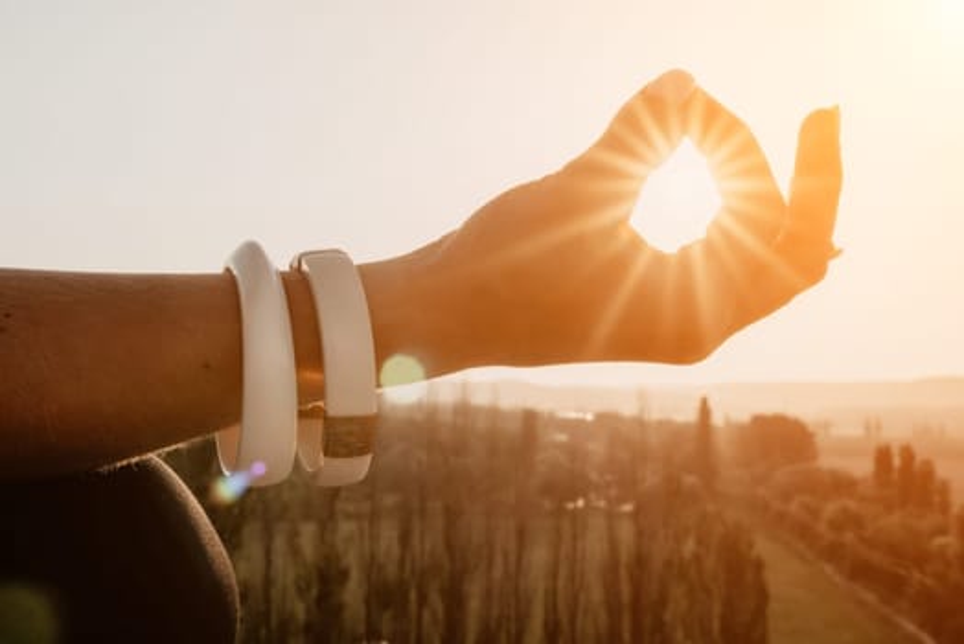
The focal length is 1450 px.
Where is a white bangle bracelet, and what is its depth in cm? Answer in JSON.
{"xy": [262, 374], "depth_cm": 46.1}
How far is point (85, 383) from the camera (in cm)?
43.5
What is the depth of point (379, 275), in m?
0.518
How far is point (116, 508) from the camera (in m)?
0.497
